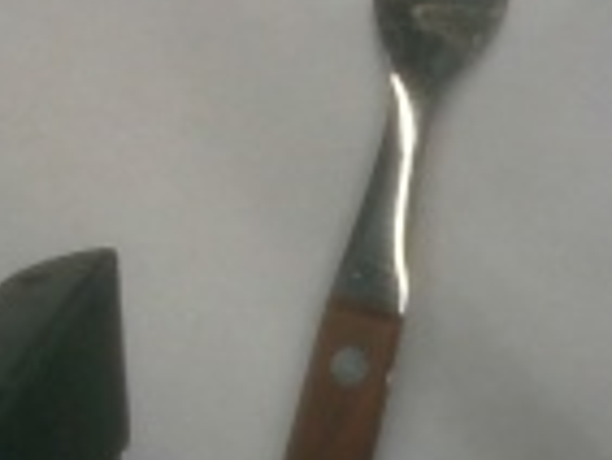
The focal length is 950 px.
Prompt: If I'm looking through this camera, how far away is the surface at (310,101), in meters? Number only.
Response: 0.172

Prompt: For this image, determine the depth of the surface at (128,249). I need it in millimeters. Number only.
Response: 170

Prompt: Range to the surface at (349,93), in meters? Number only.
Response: 0.171

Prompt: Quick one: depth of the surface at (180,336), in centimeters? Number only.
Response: 16.6

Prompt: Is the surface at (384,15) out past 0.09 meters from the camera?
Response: yes

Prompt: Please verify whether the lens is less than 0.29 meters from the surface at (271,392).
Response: yes

